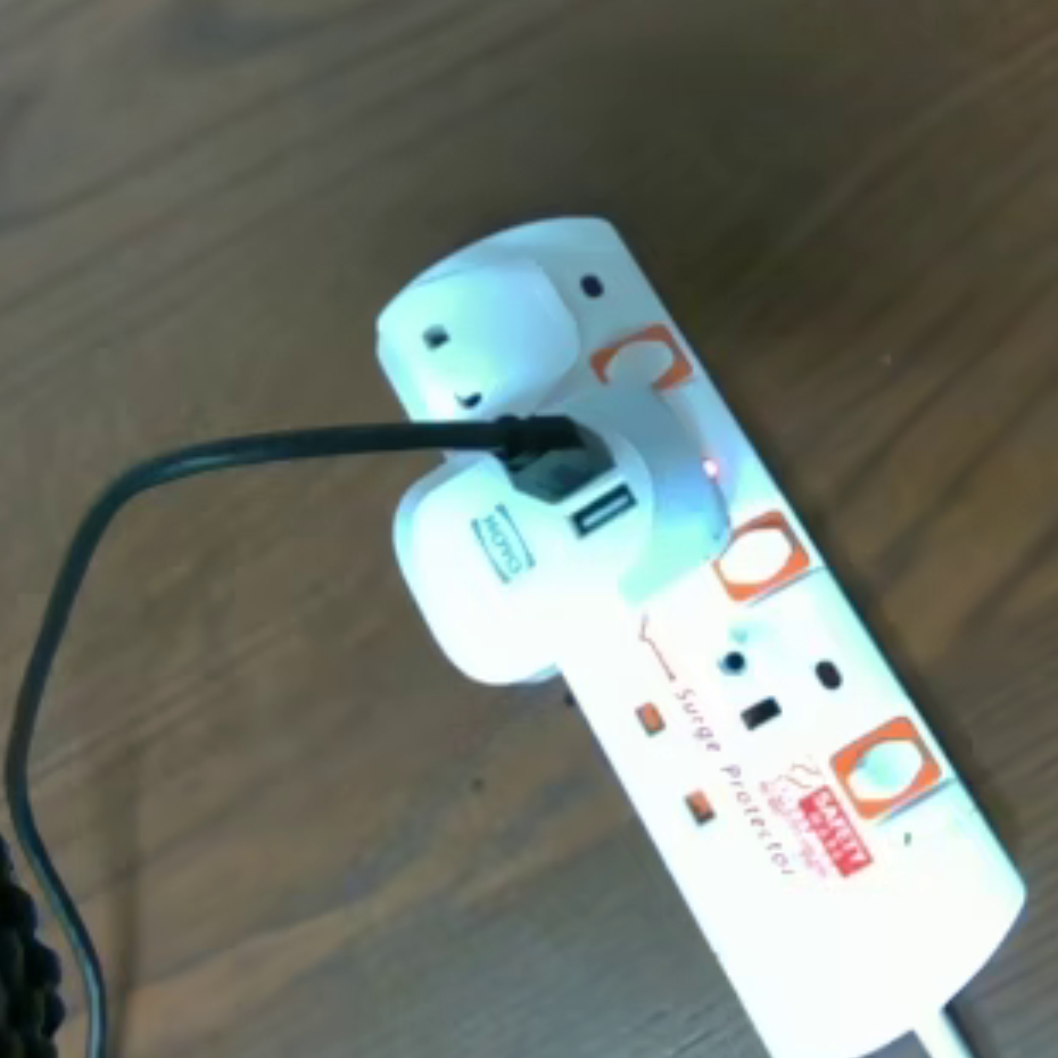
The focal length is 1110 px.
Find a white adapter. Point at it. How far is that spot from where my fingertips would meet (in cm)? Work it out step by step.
Where the fingertips would meet: at (550, 927), depth ≈ 9.5 cm
White adapter: at (612, 571), depth ≈ 22.5 cm
Forward = object depth - fingertip depth = 22.5 - 9.5 = 13.0 cm
Right of the fingertips ≈ 1.2 cm
Down from the fingertips ≈ -2.4 cm
Distance = sqrt(forward^2 + right^2 + down^2) = sqrt(13.0^2 + 1.2^2 + (-2.4)^2) = 13.3 cm
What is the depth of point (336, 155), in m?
0.324
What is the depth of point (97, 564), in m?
0.319
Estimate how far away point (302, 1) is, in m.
0.336
